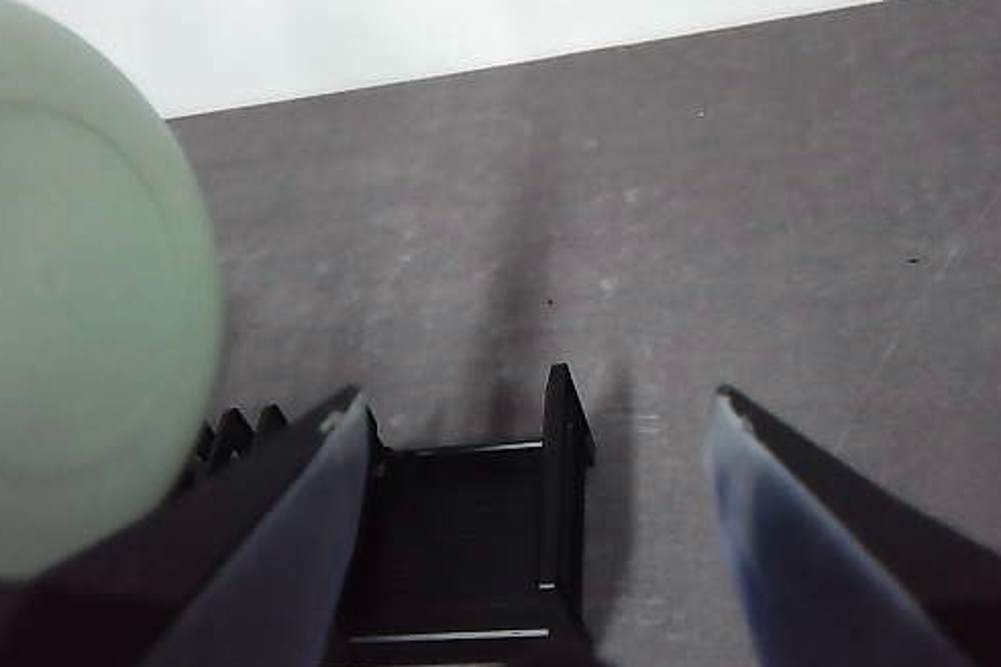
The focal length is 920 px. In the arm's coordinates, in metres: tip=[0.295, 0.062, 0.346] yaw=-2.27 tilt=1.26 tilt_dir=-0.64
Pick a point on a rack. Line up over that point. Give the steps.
Rack: at (465, 529)
Going straight down, the gripper lands: below the picture
Offset right in the picture ≈ -0.100 m
Offset up in the picture ≈ 0.193 m
Picture right, in the arm's axes = (cos(yaw), sin(yaw)) = (cos(-2.27), sin(-2.27)) = (-0.644, -0.765)
Picture up, in the arm's axes = (-sin(yaw), cos(yaw)) = (0.765, -0.644)
Move = offset right × picture right + offset up × picture up = -0.100 × (-0.644, -0.765) + 0.193 × (0.765, -0.644) = (0.212, -0.048) m
Goal = tip + move = (0.295, 0.062) + (0.212, -0.048) = (0.507, 0.014) m
Length of the move = √(0.212² + (-0.048)²) = 0.217 m
Lined up already (within 0.02 m)? 0.217 ≥ 0.02, so no
